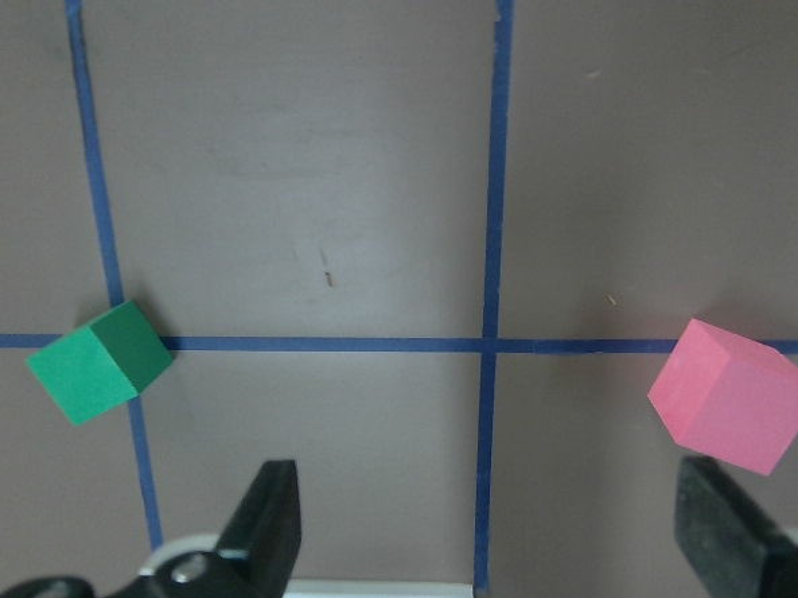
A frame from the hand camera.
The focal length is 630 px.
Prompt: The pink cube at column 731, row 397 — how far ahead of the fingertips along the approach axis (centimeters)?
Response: around 18.6 centimeters

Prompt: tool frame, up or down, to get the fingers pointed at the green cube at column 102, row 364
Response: down

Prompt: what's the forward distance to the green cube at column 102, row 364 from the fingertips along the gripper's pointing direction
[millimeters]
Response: around 193 millimeters

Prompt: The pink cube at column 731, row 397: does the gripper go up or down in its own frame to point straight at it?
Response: down

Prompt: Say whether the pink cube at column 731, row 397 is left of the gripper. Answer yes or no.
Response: no

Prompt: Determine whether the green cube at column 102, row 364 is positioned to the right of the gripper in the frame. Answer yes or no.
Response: no

